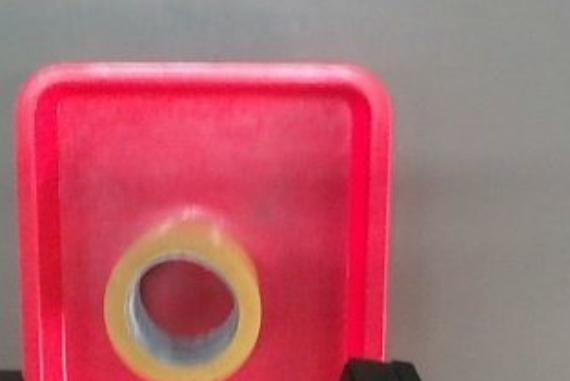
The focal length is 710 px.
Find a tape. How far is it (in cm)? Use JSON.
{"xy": [172, 361], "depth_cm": 50.5}
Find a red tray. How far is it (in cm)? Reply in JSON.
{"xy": [264, 157], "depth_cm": 52.8}
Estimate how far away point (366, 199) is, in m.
0.507
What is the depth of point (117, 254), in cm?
53.9
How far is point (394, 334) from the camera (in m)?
0.542
